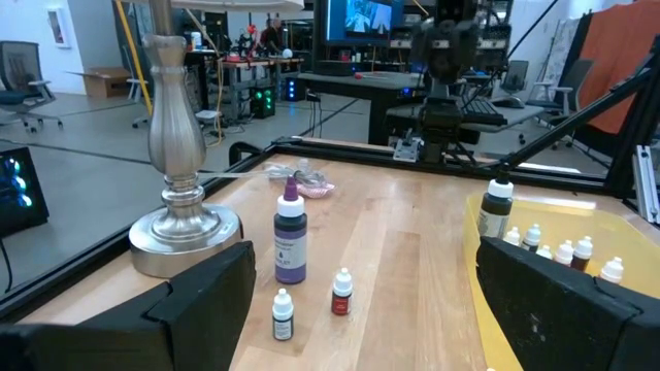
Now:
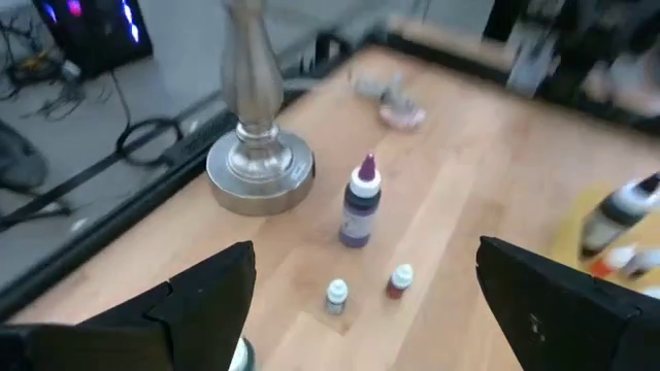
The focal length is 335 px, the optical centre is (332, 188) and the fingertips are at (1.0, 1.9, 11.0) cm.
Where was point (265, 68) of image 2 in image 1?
[189, 126]
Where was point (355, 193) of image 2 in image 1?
[282, 214]
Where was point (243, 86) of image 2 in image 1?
[170, 143]
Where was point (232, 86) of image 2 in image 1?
[159, 143]
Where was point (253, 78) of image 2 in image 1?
[178, 134]
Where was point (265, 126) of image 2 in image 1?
[190, 184]
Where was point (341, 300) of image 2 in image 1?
[288, 314]
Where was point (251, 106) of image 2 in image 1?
[177, 164]
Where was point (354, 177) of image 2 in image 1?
[279, 200]
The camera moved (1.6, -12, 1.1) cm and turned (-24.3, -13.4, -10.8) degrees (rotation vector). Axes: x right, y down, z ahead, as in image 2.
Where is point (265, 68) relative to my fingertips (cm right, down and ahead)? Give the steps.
In image 1: (189, 126)
Lens distortion: small
Without the rotation = (189, 126) rotated by (24.3, 13.4, 10.8) degrees = (286, -57)
Shift in y = -57 - 68 = -125 px
Pixels from centre = -57 - 188 = -245 px
Depth = (focal length * move down - pixels from centre * move ahead) / shift = (335 * (-12) - (-245) * 1.1) / (-125) = (-4020 - (-269.5)) / (-125) = -3750.5 / (-125) = 30.0 cm
Right of the camera = (x - centre x) * depth / focal length = (265 - 332) * 30.0 / 335 = -6.0 cm
Down from the camera = (y - centre y) * depth / focal length = (68 - 188) * 30.0 / 335 = -10.7 cm
From the fingertips = (right, down, depth) - fingertips = (-6.0, -10.7, 30.0) - (1.0, 1.9, 11.0) = (-7.0, -12.6, 19.0) cm
If I closed now, would that point be between the fingertips? no
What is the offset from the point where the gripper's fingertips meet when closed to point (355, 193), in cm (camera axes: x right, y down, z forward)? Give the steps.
In image 1: (282, 214)
Lens distortion: small
Without the rotation = (282, 214) rotated by (24.3, 13.4, 10.8) degrees = (371, 65)
Shift in y = 65 - 193 = -128 px
Pixels from centre = 65 - 188 = -123 px
Depth = (focal length * move down - pixels from centre * move ahead) / shift = (335 * (-12) - (-123) * 1.1) / (-128) = (-4020 - (-135.3)) / (-128) = -3884.7 / (-128) = 30.3 cm
Right of the camera = (x - centre x) * depth / focal length = (355 - 332) * 30.3 / 335 = 2.1 cm
Down from the camera = (y - centre y) * depth / focal length = (193 - 188) * 30.3 / 335 = 0.5 cm
From the fingertips = (right, down, depth) - fingertips = (2.1, 0.5, 30.3) - (1.0, 1.9, 11.0) = (1.1, -1.4, 19.3) cm
If I closed now, would that point be between the fingertips? no
